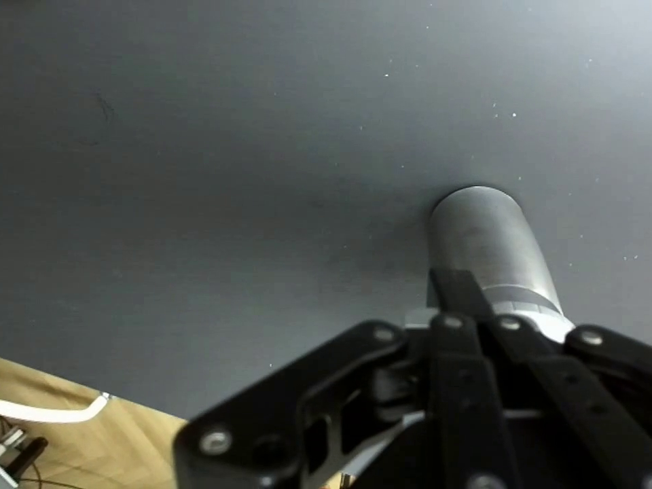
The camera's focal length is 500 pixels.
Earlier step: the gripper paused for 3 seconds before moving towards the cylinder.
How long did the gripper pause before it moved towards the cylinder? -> The gripper paused for 3 seconds.
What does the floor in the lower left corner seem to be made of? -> Wood or wood-look flooring
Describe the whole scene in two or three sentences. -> A black gripper reaches in from the bottom of the view towards a silvery cylindrical object on a dark grey surface. The surface is mostly bare, with a few small pale specks scattered on it. At the lower left, a wood-look floor is visible with a white curved item and some dark cables.
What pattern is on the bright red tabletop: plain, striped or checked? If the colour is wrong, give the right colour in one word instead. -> Grey
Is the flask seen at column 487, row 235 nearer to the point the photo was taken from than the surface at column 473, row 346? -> No.
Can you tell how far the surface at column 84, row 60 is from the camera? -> 0.496 meters.
